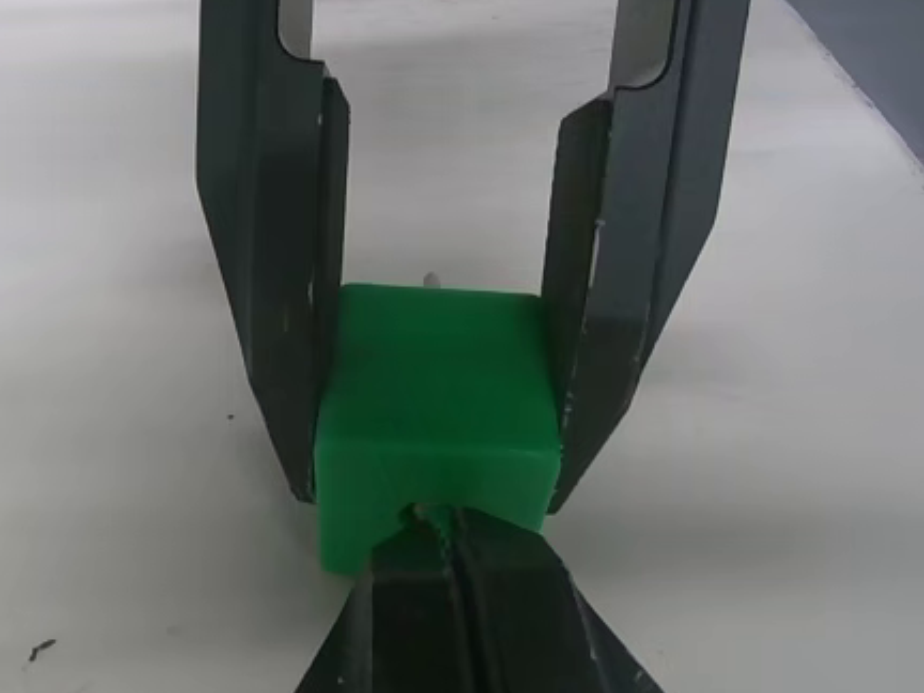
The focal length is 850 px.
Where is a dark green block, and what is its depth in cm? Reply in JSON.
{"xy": [437, 413], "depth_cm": 9.7}
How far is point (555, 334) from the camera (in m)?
0.102
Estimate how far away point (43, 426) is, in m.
0.136
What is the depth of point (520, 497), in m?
0.098
